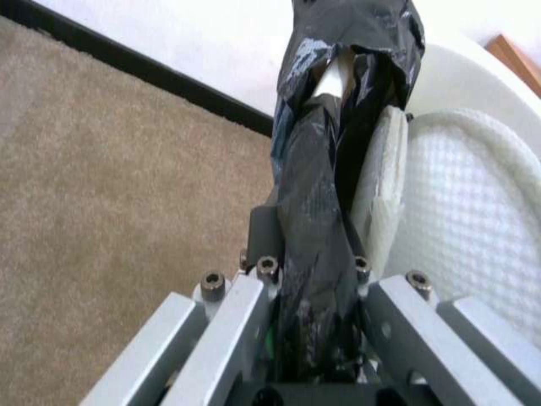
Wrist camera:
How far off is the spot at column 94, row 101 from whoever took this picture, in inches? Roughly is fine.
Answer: ~23 in.
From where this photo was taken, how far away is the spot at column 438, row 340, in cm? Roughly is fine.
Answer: ~6 cm.
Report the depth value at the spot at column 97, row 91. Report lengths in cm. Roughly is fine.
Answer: ~59 cm.
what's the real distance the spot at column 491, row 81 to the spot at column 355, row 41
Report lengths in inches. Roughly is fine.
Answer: ~5 in.
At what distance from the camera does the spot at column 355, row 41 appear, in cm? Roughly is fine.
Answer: ~10 cm.
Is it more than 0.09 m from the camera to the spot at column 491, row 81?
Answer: Yes.
